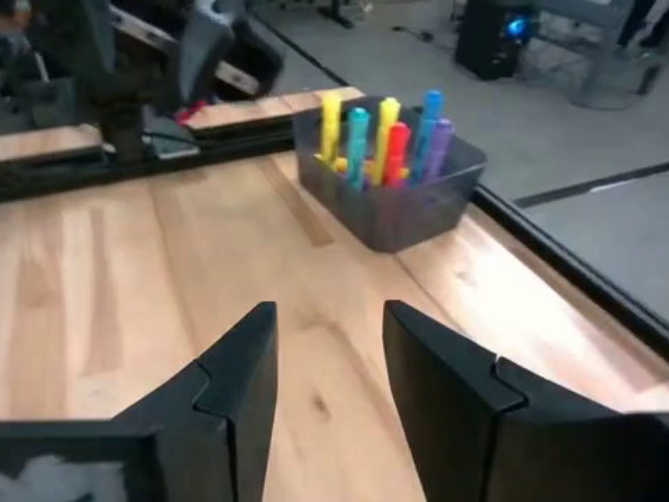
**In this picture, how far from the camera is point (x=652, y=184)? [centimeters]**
231.5 centimeters.

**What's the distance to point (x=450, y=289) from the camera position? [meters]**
0.434 meters.

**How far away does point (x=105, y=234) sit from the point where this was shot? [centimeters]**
46.2 centimeters.

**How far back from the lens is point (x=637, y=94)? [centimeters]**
324.1 centimeters.

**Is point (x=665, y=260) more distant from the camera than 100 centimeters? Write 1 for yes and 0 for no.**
1

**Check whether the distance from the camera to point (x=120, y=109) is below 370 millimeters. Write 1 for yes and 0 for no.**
0

